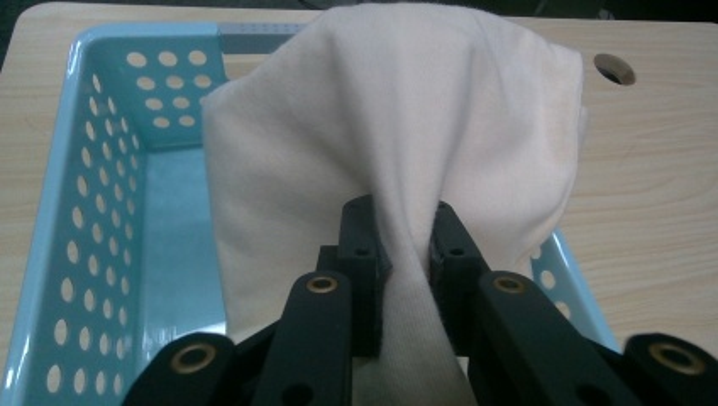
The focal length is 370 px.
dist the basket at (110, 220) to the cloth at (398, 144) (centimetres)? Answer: Approximately 15.6 cm
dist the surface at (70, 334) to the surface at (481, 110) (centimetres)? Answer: Approximately 16.2 cm
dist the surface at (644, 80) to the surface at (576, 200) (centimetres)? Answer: Approximately 21.7 cm
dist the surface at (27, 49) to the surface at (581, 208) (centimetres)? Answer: Approximately 43.5 cm
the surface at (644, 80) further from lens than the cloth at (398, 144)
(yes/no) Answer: Yes
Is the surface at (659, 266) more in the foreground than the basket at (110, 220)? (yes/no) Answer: No
